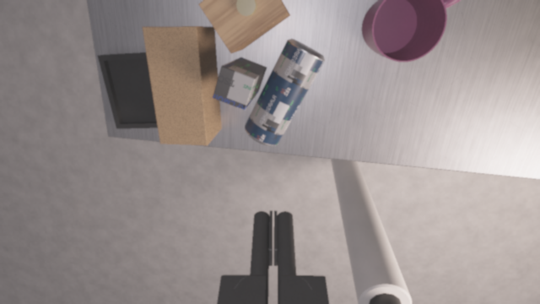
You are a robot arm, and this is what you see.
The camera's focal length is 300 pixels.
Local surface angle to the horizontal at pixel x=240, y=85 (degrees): 0°
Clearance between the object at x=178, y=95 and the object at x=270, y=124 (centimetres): 4.0 cm
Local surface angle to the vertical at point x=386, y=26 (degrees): 90°
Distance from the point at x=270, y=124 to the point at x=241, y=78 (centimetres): 8.7 cm
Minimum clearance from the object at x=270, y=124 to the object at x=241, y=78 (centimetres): 0.4 cm
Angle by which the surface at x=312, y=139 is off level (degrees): 0°
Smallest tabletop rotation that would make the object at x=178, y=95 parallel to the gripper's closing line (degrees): 90°
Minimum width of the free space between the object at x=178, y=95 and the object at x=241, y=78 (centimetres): 2.2 cm
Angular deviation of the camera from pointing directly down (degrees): 23°
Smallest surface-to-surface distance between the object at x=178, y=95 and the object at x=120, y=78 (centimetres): 1.1 cm
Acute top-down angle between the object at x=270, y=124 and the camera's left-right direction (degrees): 63°
